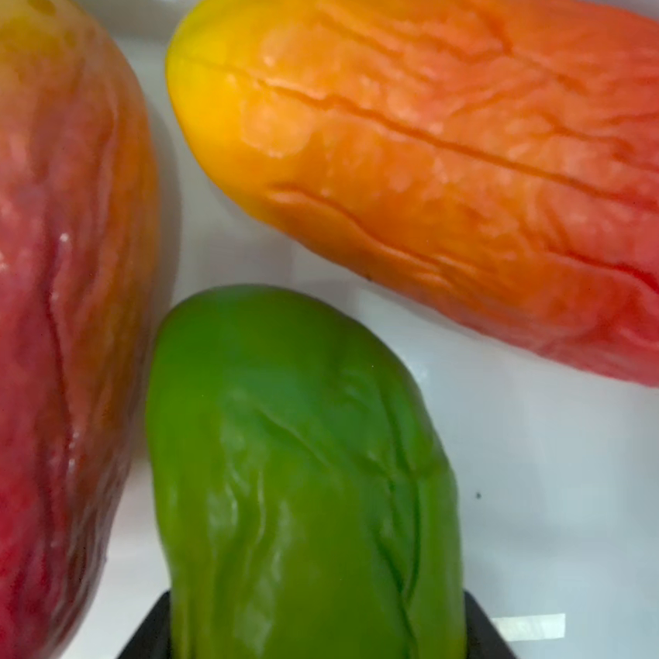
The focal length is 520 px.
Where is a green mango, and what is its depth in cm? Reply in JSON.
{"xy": [305, 492], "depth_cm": 6.8}
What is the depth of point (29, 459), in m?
0.078
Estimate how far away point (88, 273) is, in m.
0.083
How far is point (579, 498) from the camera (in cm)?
11.5
